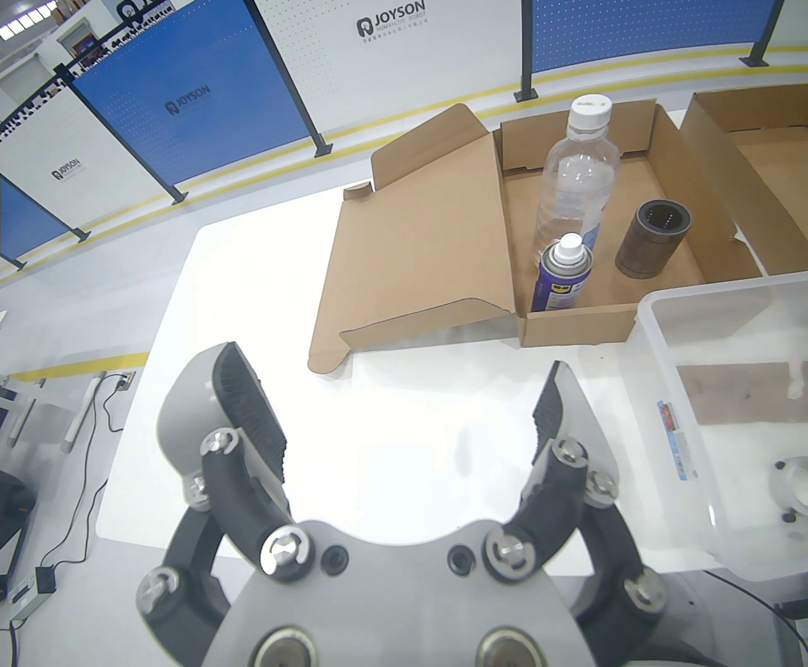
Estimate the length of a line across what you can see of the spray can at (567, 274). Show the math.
True size: about 4.0 cm
Edge pixels: (539, 269), (586, 278)
Apparent size = sqrt((586 - 539)^2 + (278 - 269)^2) = 48 px
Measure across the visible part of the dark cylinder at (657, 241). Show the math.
True size: about 5.1 cm
Edge pixels: (630, 224), (673, 252)
Apparent size = sqrt((673 - 630)^2 + (252 - 224)^2) = 51 px
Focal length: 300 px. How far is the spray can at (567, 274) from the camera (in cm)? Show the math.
Depth = focal length * true size / apparent size = 300 * 4.0 / 48 = 25.0 cm
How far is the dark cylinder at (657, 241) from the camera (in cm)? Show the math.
Depth = focal length * true size / apparent size = 300 * 5.1 / 51 = 30.0 cm
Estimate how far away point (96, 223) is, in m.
3.05
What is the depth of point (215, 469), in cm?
7.8
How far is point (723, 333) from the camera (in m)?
0.28
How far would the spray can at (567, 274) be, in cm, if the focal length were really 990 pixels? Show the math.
Depth = focal length * true size / apparent size = 990 * 4.0 / 48 = 82.5 cm
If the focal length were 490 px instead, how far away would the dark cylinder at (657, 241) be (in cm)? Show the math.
Depth = focal length * true size / apparent size = 490 * 5.1 / 51 = 49.0 cm
